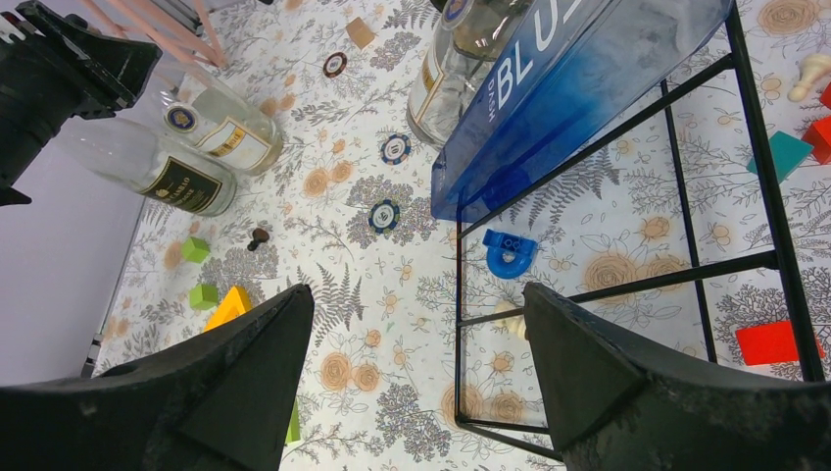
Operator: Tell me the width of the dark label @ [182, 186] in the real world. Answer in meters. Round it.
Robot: 0.07 m
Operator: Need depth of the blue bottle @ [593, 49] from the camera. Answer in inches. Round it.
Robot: 8 in
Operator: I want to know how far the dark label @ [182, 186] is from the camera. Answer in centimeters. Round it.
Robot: 55 cm
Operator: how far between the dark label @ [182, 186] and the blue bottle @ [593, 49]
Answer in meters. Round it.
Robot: 0.53 m
